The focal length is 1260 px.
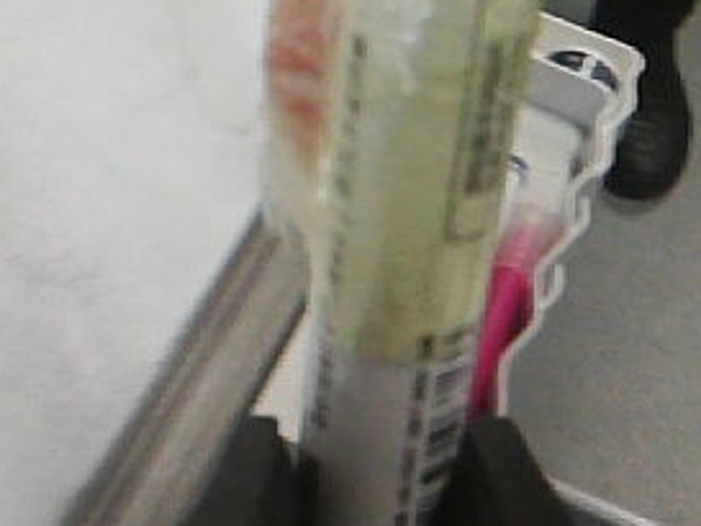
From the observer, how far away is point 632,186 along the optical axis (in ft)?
4.656

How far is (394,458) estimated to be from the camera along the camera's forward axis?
11.2 centimetres

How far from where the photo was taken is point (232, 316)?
0.803ft

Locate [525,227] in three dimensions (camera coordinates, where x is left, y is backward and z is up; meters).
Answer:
(-0.065, -0.469, 0.013)

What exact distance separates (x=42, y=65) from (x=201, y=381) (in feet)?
0.210

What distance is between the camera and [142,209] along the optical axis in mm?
234

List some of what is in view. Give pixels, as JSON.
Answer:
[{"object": "white wire basket", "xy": [579, 137]}]

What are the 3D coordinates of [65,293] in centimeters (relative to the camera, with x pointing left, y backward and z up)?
(4.9, -21.9, -0.5)

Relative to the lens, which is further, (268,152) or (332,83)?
(268,152)

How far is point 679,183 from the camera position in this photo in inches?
57.13

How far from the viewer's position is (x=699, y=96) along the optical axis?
1527mm

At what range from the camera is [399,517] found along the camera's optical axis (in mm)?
116

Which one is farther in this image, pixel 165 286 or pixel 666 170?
pixel 666 170

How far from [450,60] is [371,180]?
0.48 inches

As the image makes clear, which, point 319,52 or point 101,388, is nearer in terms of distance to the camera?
point 319,52

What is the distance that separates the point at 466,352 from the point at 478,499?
16 mm

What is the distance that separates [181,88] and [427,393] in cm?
14.8

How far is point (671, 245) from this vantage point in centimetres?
140.3
